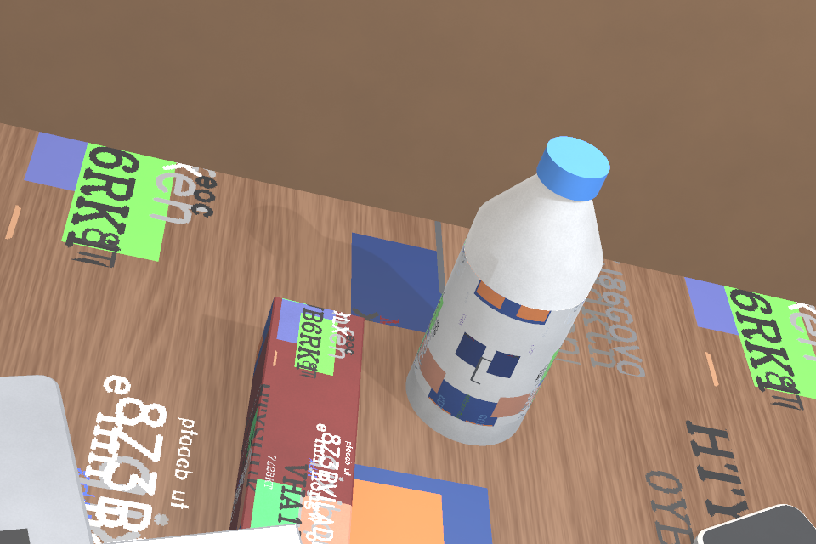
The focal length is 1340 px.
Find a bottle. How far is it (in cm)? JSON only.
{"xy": [511, 299], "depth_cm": 61.2}
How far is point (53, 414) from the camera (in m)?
0.59
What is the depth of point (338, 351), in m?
0.63
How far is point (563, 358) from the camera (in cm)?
74.4
